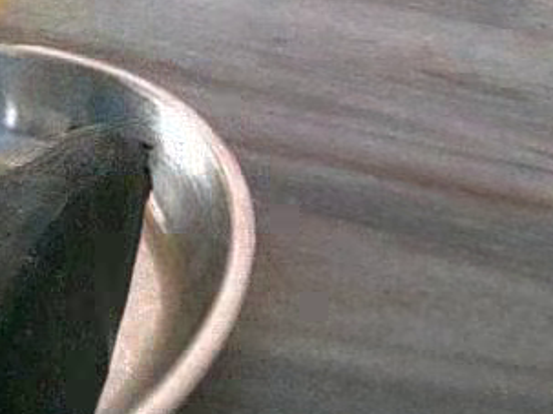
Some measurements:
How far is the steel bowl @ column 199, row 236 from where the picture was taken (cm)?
Depth: 19.3 centimeters.

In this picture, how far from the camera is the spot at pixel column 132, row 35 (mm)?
Close to 295 millimeters.

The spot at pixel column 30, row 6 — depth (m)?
The depth is 0.305 meters.

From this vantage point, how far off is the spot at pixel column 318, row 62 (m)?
The depth is 0.294 meters.

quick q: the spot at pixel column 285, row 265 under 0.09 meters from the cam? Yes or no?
No.

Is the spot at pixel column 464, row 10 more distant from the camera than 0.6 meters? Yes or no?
No.

